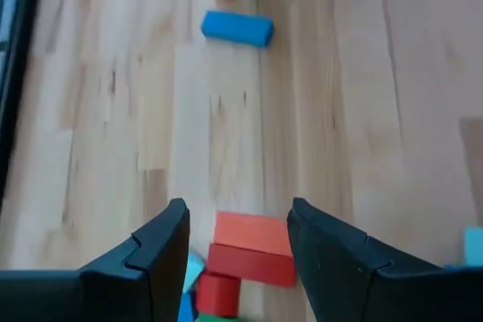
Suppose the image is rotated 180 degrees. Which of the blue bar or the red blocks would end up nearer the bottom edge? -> the blue bar
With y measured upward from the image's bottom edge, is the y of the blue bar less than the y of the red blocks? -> no
